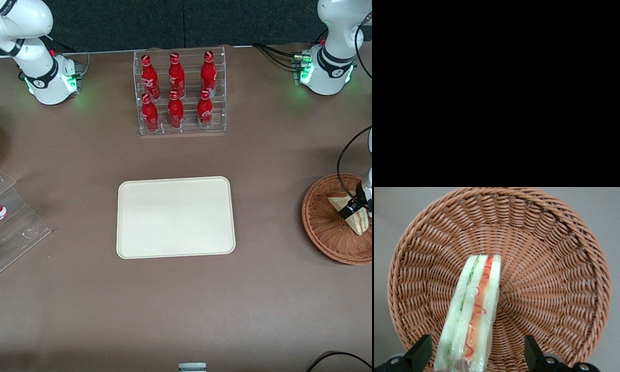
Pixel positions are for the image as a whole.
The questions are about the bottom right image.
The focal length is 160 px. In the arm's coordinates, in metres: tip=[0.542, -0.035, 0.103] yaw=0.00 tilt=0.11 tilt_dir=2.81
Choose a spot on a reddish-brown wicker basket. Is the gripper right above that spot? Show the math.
Reddish-brown wicker basket: at (550, 260)
Spot straight below the gripper: (479, 337)
Error right in the image ≈ 0.093 m
Error up in the image ≈ 0.080 m
Image right, in the arm's axes = (cos(yaw), sin(yaw)) = (cos(0.00), sin(0.00)) = (1.000, 0.000)
Image up, in the arm's axes = (-sin(yaw), cos(yaw)) = (0.000, 1.000)
Move = error right · image right + error up · image up = 0.093 · (1.000, 0.000) + 0.080 · (0.000, 1.000) = (0.093, 0.080) m
Target = tip + move = (0.542, -0.035) + (0.093, 0.080) = (0.635, 0.045) m
Distance to move = √(0.093² + 0.080²) = 0.123 m
Lined up (within 0.02 m)? 0.123 ≥ 0.02, so no
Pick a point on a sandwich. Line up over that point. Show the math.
Sandwich: at (476, 317)
Spot straight below the gripper: (479, 337)
Error right in the image ≈ -0.004 m
Error up in the image ≈ 0.020 m
Image right, in the arm's axes = (cos(yaw), sin(yaw)) = (cos(0.00), sin(0.00)) = (1.000, 0.000)
Image up, in the arm's axes = (-sin(yaw), cos(yaw)) = (0.000, 1.000)
Move = error right · image right + error up · image up = -0.004 · (1.000, 0.000) + 0.020 · (0.000, 1.000) = (-0.004, 0.020) m
Target = tip + move = (0.542, -0.035) + (-0.004, 0.020) = (0.538, -0.015) m
Distance to move = √((-0.004)² + 0.020²) = 0.02040 m
Lined up before the move (within 0.02 m)? 0.02040 ≥ 0.02, so no
